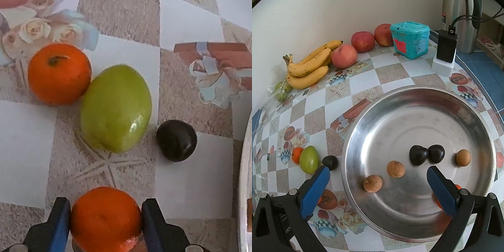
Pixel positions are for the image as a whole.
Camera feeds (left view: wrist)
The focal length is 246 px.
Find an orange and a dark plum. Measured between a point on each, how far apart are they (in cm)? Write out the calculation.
Orange: at (106, 221), depth ~ 10.7 cm
Dark plum: at (177, 140), depth ~ 14.1 cm
Offset in the image plane ~ 5.6 cm
Depth offset = 14.1 - 10.7 = 3.4 cm
Distance = sqrt(offset in the image plane**2 + depth offset**2) = sqrt(5.6**2 + 3.4**2) = 6.6 cm
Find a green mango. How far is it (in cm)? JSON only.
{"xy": [117, 108], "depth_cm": 12.1}
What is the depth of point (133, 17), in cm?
17.5
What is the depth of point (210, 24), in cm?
19.2
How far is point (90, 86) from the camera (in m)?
0.13
